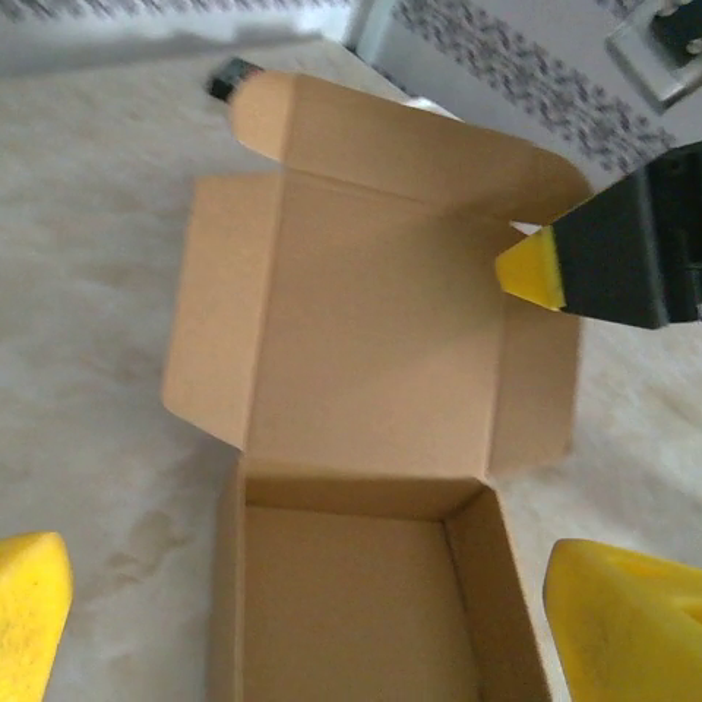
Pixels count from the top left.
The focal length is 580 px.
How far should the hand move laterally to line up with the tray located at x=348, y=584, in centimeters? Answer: right by 2.3
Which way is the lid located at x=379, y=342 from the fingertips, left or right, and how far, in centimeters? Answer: right by 3.9
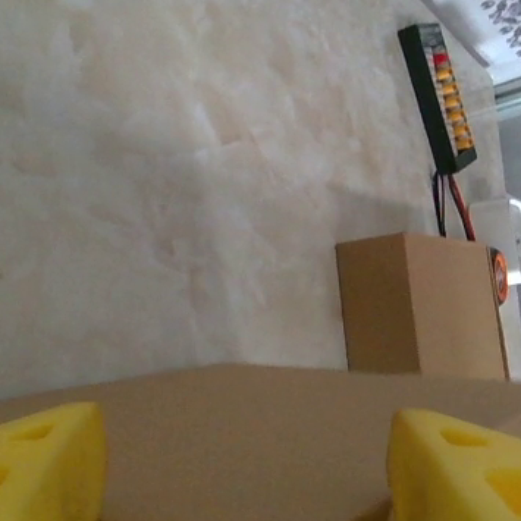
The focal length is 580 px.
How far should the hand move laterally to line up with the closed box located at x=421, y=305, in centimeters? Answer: right by 10.8
